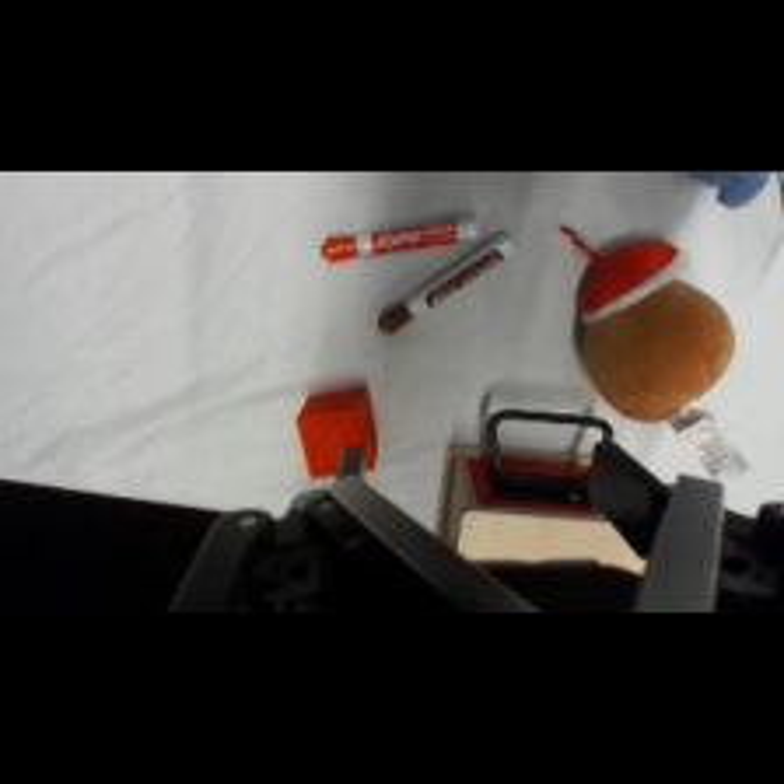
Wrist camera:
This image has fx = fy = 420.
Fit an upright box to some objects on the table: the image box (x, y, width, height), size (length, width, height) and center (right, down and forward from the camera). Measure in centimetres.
1. brown plush toy: [564, 228, 171, 196], [13.7, 8.9, 8.0], [19.3, -5.3, 32.3] cm
2. red cube: [298, 388, 80, 92], [6.2, 6.2, 4.8], [-4.4, 3.2, 37.1] cm

